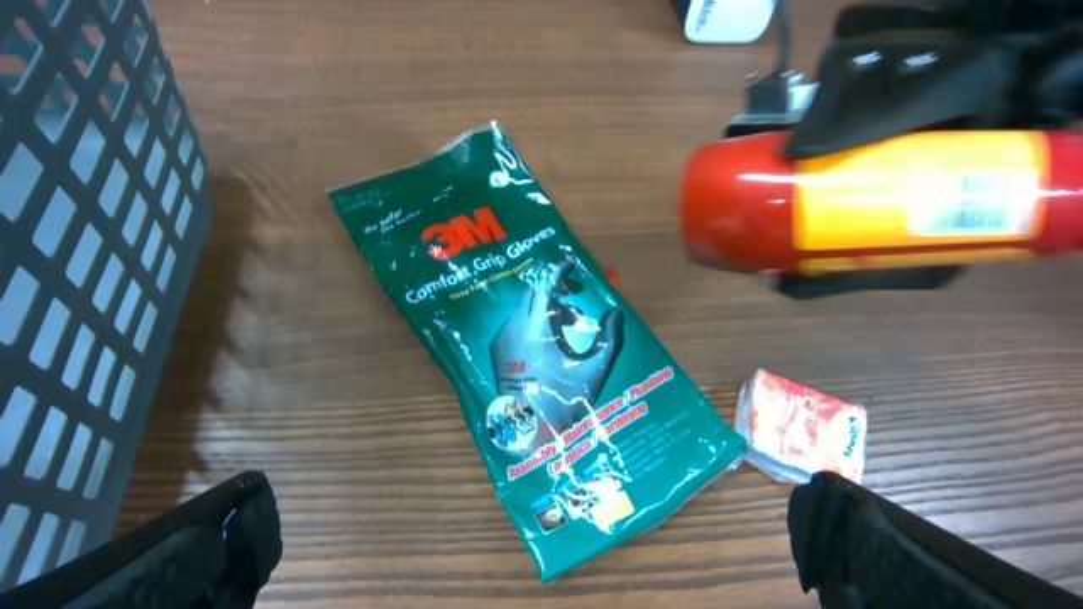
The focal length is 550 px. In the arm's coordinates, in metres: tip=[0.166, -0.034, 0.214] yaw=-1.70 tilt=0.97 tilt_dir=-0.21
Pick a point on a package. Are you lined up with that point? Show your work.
Package: at (603, 437)
Where the gripper would land if lowered vertically: (490, 575)
Offset right in the picture ≈ 0.060 m
Offset up in the picture ≈ 0.071 m
Picture right, in the arm's axes = (cos(yaw), sin(yaw)) = (cos(-1.70), sin(-1.70)) = (-0.129, -0.992)
Picture up, in the arm's axes = (-sin(yaw), cos(yaw)) = (0.992, -0.129)
Move = offset right × picture right + offset up × picture up = 0.060 × (-0.129, -0.992) + 0.071 × (0.992, -0.129) = (0.063, -0.069) m
Target = tip + move = (0.166, -0.034) + (0.063, -0.069) = (0.229, -0.103) m
Distance to move = √(0.063² + (-0.069)²) = 0.093 m
Lined up (within 0.02 m)? 0.093 ≥ 0.02, so no
